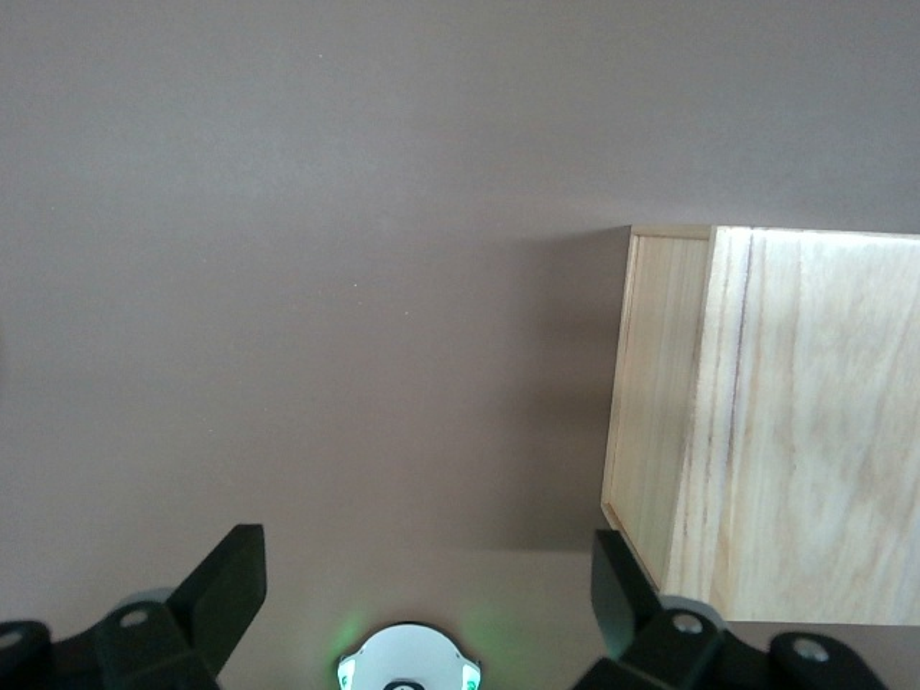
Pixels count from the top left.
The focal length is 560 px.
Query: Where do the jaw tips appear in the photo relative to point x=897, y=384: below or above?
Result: below
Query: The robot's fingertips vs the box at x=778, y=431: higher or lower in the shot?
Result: lower
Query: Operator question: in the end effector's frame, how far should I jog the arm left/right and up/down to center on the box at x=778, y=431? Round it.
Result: right by 27 centimeters / down by 3 centimeters
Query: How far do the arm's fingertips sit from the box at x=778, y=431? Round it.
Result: approx 40 centimeters
